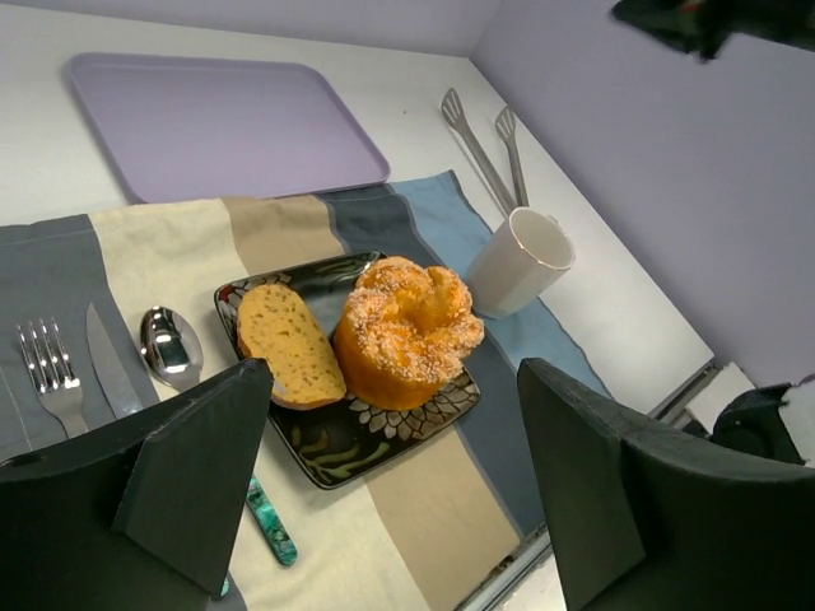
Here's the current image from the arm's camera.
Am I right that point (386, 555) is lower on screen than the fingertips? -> Yes.
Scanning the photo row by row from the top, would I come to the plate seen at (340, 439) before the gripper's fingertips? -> No.
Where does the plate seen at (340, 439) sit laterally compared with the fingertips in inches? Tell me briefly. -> From here, 2.0 inches left.
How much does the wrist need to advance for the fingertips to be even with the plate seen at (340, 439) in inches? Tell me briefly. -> Still 3.5 inches.
